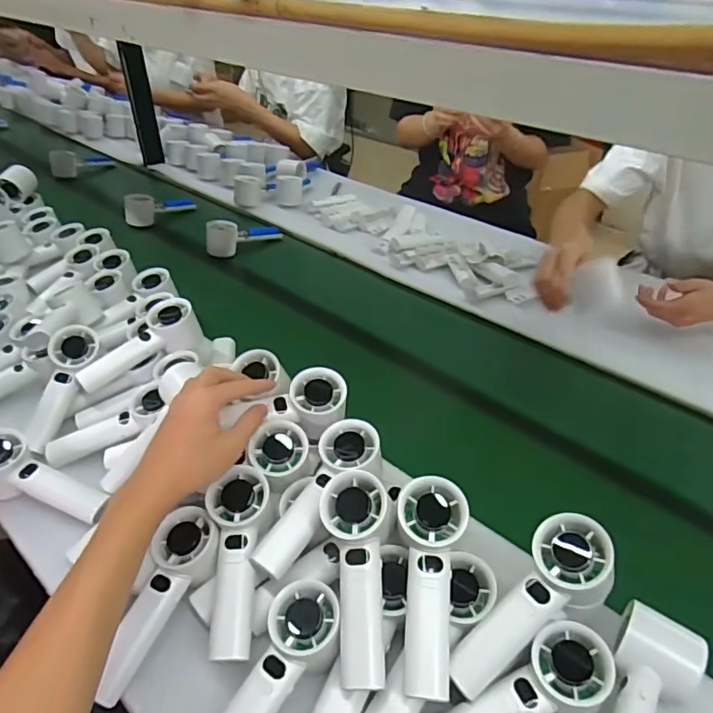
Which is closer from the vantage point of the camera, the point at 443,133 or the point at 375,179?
the point at 443,133

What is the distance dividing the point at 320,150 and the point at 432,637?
1.499 metres

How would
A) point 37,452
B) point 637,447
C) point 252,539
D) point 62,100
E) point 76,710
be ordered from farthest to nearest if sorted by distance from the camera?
point 62,100, point 637,447, point 37,452, point 252,539, point 76,710

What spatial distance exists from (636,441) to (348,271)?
55.5cm

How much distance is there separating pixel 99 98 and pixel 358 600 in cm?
173.8

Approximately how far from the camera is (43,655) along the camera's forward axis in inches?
13.27

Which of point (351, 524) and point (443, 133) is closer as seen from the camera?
point (351, 524)

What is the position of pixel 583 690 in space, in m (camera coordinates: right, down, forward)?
(0.169, 0.249, 0.402)

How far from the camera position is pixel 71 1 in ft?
2.074

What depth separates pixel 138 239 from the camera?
3.534 ft

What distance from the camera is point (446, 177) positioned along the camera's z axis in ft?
5.060

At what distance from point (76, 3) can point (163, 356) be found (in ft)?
1.393

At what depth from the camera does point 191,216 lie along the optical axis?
3.968 ft

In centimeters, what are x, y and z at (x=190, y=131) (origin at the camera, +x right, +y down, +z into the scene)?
(-45.0, -60.9, 145.6)

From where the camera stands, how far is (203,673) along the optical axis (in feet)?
1.471

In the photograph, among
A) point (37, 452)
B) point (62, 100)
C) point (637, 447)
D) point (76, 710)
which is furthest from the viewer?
point (62, 100)

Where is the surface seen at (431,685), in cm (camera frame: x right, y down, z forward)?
(5.5, 24.0, 39.4)

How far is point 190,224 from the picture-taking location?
3.930 feet

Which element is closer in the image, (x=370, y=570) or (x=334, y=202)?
(x=370, y=570)

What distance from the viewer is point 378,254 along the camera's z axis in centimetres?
100.5

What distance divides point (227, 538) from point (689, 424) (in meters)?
0.631

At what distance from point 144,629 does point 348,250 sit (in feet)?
2.453

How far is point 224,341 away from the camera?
0.770 m
